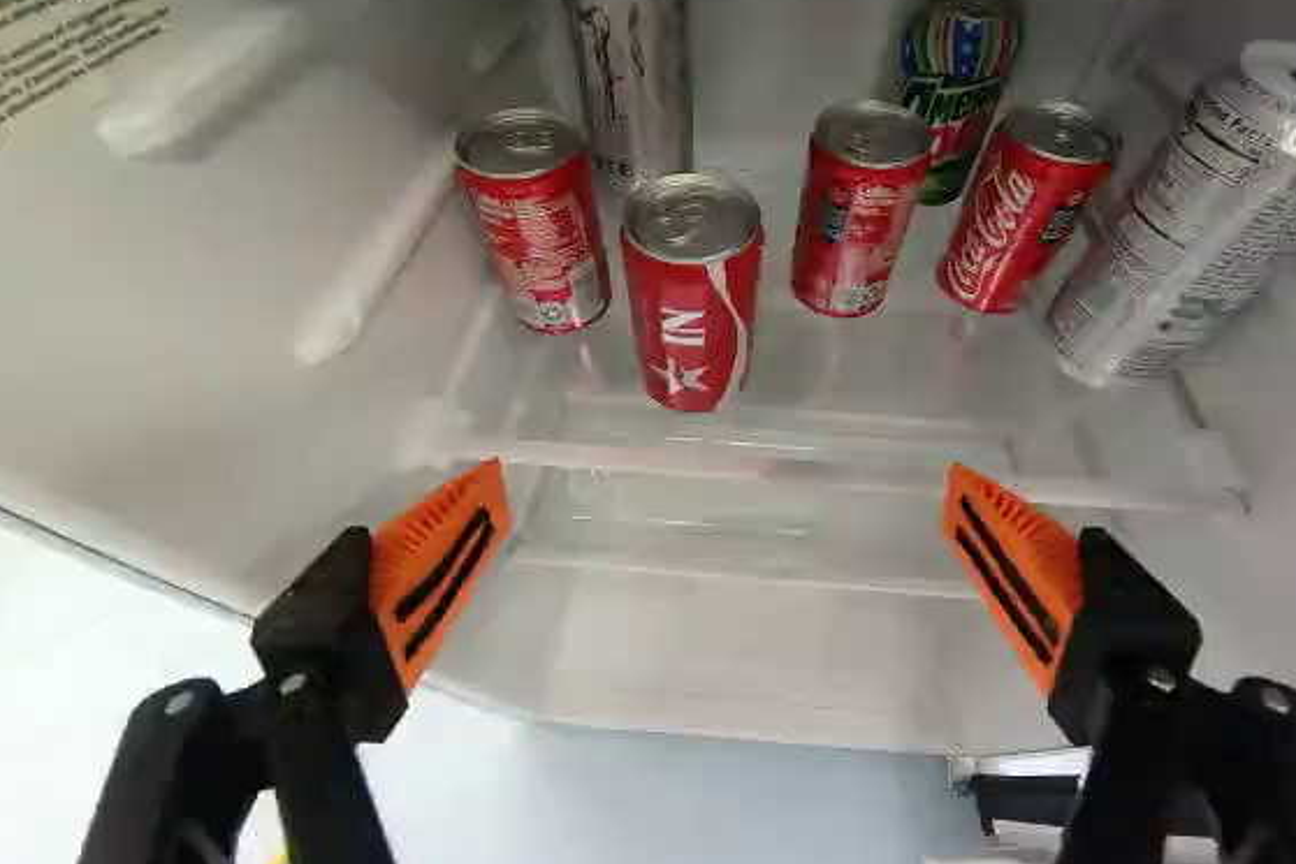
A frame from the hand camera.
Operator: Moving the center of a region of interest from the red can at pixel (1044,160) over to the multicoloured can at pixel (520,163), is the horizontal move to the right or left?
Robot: left
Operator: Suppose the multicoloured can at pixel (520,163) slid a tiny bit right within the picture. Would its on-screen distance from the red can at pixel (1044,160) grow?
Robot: no
